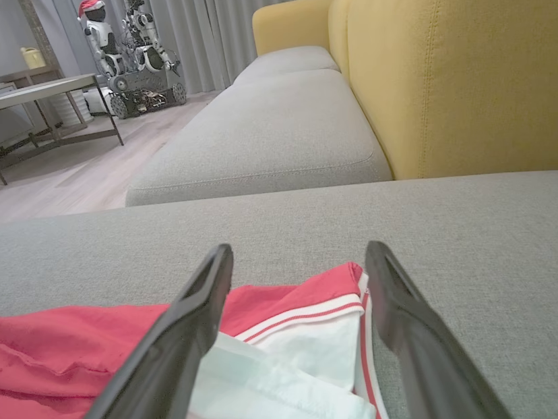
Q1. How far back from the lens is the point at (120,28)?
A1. 3.54 meters.

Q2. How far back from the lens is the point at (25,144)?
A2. 2.65 meters.

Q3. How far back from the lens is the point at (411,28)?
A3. 0.52 meters.

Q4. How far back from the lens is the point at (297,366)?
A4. 0.20 meters.

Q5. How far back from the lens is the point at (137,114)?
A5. 3.23 meters.

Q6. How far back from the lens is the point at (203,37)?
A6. 3.56 meters.

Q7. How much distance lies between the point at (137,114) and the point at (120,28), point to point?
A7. 1.06 meters.

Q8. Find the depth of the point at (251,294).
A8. 0.26 meters.

